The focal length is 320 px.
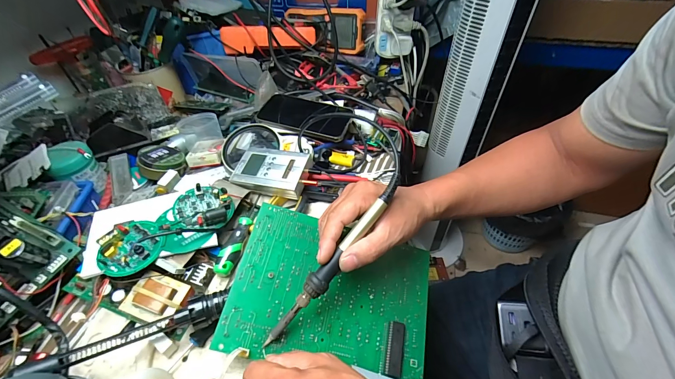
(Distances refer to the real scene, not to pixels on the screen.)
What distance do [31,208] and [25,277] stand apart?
0.090 metres

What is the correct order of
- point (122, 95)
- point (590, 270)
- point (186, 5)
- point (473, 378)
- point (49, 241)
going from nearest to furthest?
point (590, 270) → point (49, 241) → point (473, 378) → point (122, 95) → point (186, 5)

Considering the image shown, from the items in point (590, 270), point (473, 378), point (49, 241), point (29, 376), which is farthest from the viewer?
point (473, 378)

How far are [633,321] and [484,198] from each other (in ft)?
0.541

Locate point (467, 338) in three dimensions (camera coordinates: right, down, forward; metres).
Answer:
(0.195, 0.224, 0.478)

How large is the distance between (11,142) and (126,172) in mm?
166

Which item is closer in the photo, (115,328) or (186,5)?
(115,328)

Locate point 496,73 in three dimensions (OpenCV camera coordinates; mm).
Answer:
(323, -236, 641)

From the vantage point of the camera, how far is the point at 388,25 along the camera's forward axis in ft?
2.097

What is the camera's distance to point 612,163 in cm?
33.6

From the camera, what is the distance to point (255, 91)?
23.98 inches

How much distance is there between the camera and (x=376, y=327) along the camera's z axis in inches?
13.60

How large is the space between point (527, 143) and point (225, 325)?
1.323 feet

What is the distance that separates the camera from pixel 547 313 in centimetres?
32.9

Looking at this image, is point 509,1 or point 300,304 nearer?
point 300,304

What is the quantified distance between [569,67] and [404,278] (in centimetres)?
73.8

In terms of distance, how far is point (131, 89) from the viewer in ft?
1.786

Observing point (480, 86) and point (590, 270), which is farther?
point (480, 86)

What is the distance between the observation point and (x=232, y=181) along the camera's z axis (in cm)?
44.6

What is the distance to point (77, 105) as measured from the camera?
53.0 cm

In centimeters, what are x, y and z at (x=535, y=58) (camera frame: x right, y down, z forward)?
(47.0, -31.1, 74.6)

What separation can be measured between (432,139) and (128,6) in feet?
2.514

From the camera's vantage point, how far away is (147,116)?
1.927ft
